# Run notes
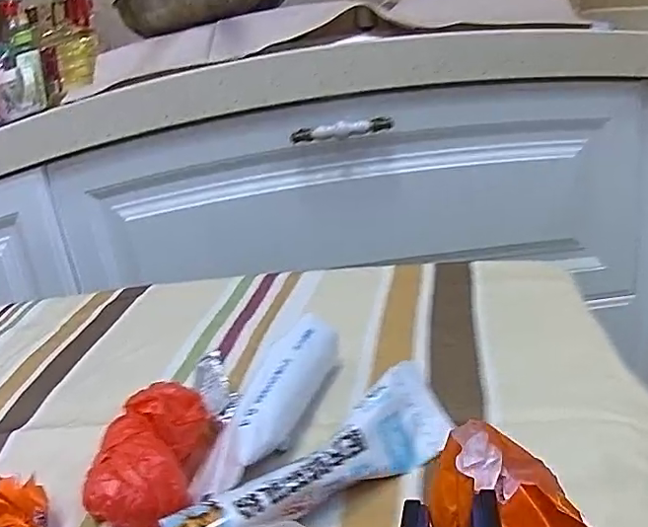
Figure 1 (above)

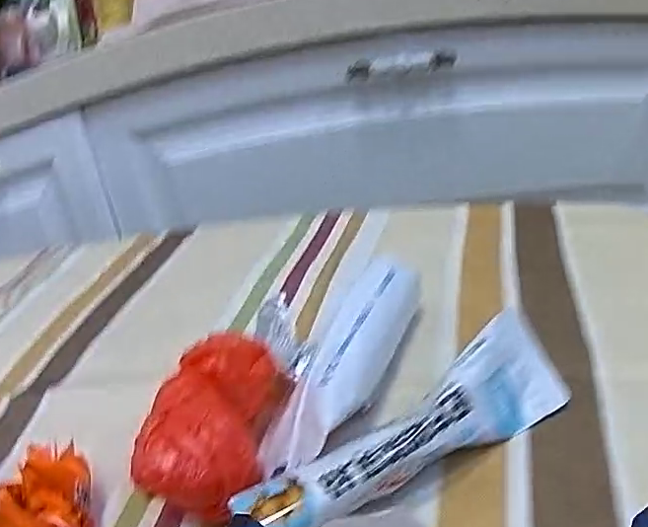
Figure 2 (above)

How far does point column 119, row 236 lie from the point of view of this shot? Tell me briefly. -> About 77.5 cm.
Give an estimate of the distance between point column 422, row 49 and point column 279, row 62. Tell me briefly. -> Best guess: 15.9 cm.
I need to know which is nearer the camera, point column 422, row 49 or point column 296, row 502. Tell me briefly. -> I'd say point column 296, row 502.
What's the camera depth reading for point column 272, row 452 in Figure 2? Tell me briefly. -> 21.3 cm from the camera.
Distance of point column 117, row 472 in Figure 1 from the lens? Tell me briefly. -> I'd say 22.2 cm.
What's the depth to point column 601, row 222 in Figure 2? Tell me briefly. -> Point column 601, row 222 in Figure 2 sits about 37.4 cm away.
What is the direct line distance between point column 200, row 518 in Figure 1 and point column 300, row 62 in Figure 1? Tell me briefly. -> My estimate is 57.0 cm.
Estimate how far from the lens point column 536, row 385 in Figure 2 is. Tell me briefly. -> Approximately 22.2 cm.
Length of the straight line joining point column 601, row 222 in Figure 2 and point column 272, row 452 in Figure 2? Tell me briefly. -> Just about 27.7 cm.
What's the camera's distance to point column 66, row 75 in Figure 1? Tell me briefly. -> 98.7 cm.
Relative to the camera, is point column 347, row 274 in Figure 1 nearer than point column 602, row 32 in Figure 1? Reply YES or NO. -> YES
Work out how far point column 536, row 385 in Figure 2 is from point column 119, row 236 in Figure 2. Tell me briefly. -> Just about 66.3 cm.
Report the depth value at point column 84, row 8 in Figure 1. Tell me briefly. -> It's 96.8 cm away.
